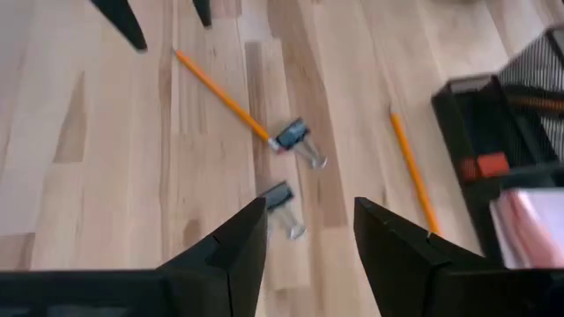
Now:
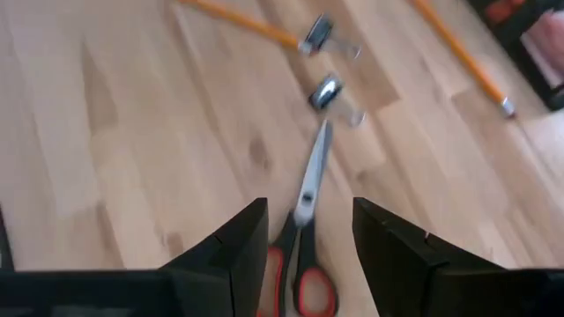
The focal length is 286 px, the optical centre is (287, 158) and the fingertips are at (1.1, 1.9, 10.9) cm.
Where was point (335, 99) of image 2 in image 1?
[283, 205]
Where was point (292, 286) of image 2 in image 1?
out of view
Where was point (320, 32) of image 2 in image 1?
[294, 133]
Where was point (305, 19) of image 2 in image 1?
[285, 116]
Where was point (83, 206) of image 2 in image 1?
[16, 229]
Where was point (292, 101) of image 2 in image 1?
[242, 192]
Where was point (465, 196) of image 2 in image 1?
out of view
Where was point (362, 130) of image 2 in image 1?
[298, 247]
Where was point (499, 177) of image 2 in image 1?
out of view
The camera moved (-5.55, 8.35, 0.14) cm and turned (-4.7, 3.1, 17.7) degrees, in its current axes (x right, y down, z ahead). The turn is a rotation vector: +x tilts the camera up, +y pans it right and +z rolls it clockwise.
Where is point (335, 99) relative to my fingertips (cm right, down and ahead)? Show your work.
In image 1: (283, 205)
Lens distortion: small
Corrected for the turn = (283, 205) rotated by (4.7, -3.1, -17.7) degrees = (279, 183)
Shift in y = 183 - 99 = 84 px
Pixels from centre = 183 - 158 = 25 px
Depth = (focal length * move down - pixels from centre * move ahead) / shift = (286 * 8.35 - 25 * 0.14) / 84 = (2388.1 - 3.5) / 84 = 2384.6 / 84 = 28.4 cm
Right of the camera = (x - centre x) * depth / focal length = (335 - 287) * 28.4 / 286 = 4.8 cm
Down from the camera = (y - centre y) * depth / focal length = (99 - 158) * 28.4 / 286 = -5.9 cm
Offset = (right, down, depth) - fingertips = (4.8, -5.9, 28.4) - (1.1, 1.9, 10.9) = (3.7, -7.8, 17.5) cm
Would the fingertips close on that exact spot? no
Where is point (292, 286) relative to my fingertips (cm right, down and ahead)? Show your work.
In image 1: out of view, so can't triangulate
Estimated depth: about 24.9 cm
Right of the camera = (x - centre x) * depth / focal length = (292 - 287) * 24.9 / 286 = 0.4 cm
Down from the camera = (y - centre y) * depth / focal length = (286 - 158) * 24.9 / 286 = 11.1 cm
Offset = (right, down, depth) - fingertips = (0.4, 11.1, 24.9) - (1.1, 1.9, 10.9) = (-0.7, 9.2, 14.0) cm
Would the fingertips close on that exact spot? no
